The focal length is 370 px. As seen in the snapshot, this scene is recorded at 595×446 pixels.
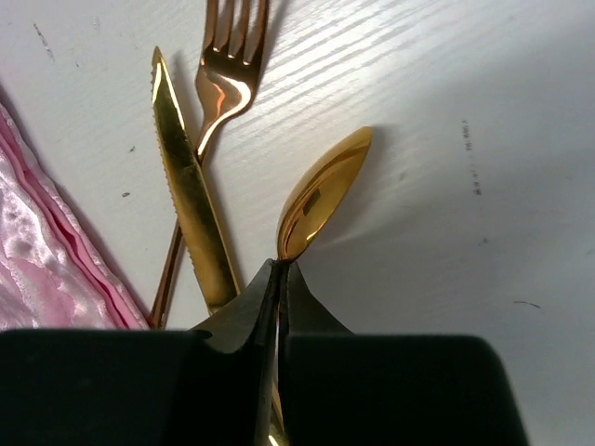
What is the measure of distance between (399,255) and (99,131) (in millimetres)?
134

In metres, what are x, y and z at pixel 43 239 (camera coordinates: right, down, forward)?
(-0.126, 0.005, 0.178)

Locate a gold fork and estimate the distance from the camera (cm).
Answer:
[223, 83], 13.0 cm

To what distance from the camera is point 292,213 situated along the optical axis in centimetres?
12.9

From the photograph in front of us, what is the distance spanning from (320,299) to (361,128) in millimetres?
72

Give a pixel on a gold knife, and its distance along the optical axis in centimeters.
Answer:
[191, 205], 14.8 centimeters

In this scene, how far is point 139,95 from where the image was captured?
0.470ft

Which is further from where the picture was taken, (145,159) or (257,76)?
(145,159)

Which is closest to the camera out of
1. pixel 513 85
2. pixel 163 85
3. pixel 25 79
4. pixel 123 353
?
pixel 123 353

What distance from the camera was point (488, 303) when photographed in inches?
5.30

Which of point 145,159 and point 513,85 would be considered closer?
point 513,85

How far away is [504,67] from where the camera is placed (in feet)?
0.354

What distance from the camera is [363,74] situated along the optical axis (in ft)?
0.392

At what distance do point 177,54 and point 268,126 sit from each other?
0.142ft

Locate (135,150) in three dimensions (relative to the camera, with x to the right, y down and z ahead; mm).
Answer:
(-69, -33, 153)

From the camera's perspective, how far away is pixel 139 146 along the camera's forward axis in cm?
15.2

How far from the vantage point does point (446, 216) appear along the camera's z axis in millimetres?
128

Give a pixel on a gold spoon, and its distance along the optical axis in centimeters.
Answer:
(325, 191), 12.5 centimeters

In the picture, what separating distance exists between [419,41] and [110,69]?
0.117 meters

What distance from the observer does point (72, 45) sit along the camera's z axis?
5.66 inches
